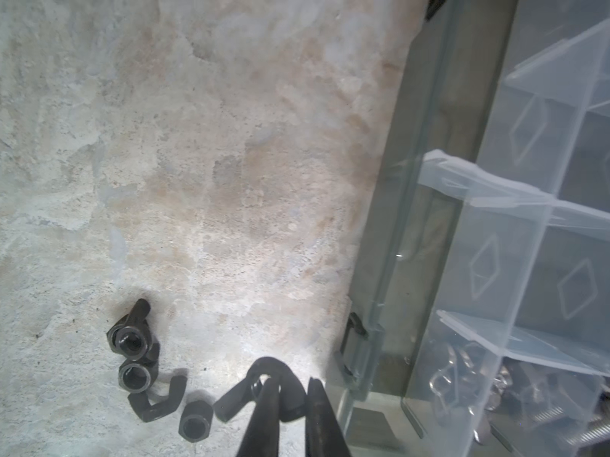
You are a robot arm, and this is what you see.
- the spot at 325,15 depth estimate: 15.9 centimeters
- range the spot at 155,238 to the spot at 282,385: 11.7 centimeters
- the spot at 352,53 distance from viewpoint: 16.4 centimeters
